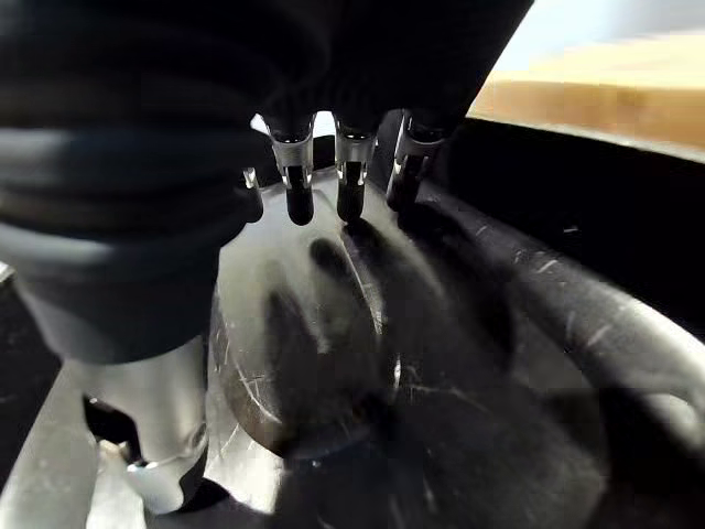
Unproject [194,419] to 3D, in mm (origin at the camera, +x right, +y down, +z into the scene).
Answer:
(-31, 30, 77)

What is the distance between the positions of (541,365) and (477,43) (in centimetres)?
9.3

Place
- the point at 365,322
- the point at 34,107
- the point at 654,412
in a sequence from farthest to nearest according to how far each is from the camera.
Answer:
the point at 365,322
the point at 654,412
the point at 34,107

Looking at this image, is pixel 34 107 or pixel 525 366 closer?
pixel 34 107

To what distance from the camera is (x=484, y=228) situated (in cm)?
16.1

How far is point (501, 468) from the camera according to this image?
0.093 meters

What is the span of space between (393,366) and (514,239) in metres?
0.081

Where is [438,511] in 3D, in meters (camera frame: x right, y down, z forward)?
(0.026, 0.058, 0.088)

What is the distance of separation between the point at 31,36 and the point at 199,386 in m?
0.062

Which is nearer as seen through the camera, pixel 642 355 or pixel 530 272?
pixel 642 355

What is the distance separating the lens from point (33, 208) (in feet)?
0.150

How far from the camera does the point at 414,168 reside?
0.135 metres

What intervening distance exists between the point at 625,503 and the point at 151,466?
110mm

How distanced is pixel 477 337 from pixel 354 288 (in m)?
0.052

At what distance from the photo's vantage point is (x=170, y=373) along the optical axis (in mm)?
67

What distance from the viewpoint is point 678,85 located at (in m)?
0.097

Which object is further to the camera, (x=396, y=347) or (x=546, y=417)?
(x=396, y=347)

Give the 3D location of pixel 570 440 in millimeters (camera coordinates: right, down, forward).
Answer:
(63, 42, 94)

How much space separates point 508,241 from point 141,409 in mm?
147

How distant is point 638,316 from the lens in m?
0.115

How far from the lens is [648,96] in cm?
10.2

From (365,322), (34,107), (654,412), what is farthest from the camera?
(365,322)

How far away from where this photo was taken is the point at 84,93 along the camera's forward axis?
0.040 metres
